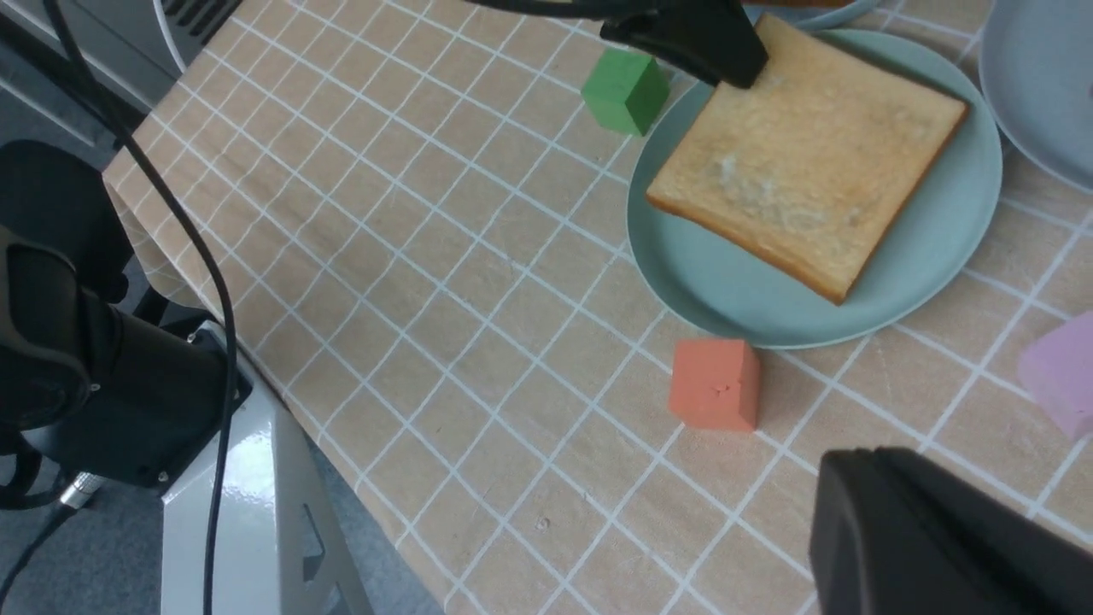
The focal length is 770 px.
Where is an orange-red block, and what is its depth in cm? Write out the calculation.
Pixel: (715, 384)
Endpoints: (711, 429), (719, 339)
Apparent size = sqrt((719 - 711)**2 + (429 - 339)**2) = 90 px
Real size ~ 4.5 cm
Depth = focal length * real size / apparent size = 770 * 4.5 / 90 = 38.5 cm
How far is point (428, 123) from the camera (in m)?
0.570
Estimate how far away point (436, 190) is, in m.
0.540
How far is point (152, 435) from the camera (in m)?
0.498
